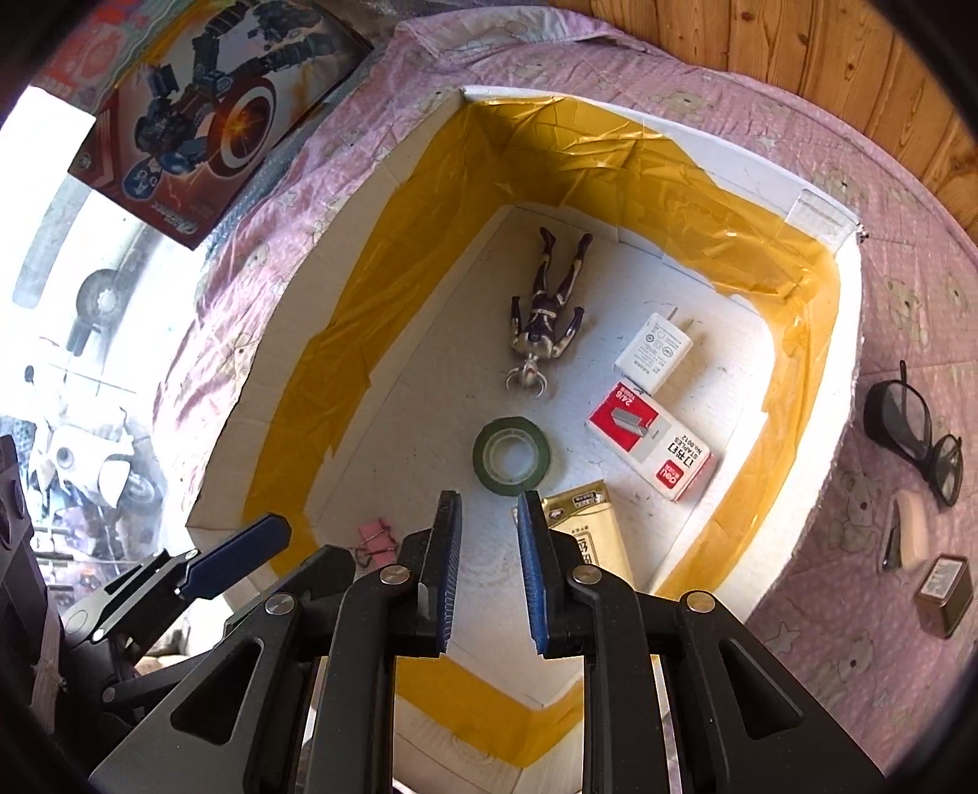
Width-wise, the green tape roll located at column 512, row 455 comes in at 5 cm.
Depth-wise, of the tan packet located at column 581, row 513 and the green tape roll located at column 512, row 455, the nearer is the tan packet.
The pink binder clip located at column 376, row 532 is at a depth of 24 cm.
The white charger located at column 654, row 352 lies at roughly 20 cm from the camera.
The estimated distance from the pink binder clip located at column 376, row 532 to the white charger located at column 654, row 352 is 21 cm.
